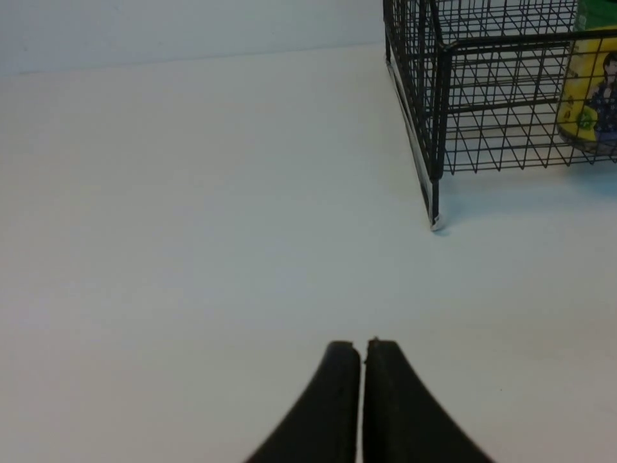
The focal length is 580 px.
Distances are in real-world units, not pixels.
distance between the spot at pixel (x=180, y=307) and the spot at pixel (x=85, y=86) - 30 cm
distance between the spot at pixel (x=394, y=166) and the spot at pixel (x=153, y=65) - 28 cm
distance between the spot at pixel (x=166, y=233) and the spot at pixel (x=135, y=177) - 7 cm
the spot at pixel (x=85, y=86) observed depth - 54 cm
